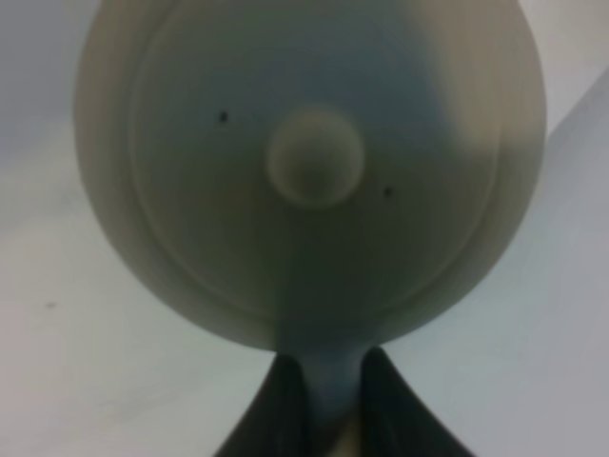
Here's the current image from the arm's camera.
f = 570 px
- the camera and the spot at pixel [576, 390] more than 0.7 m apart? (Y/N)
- N
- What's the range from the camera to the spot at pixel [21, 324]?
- 0.248 m
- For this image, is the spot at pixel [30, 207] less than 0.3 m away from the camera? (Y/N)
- Y
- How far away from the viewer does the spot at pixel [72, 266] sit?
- 0.236 m
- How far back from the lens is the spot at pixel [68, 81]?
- 0.169 m
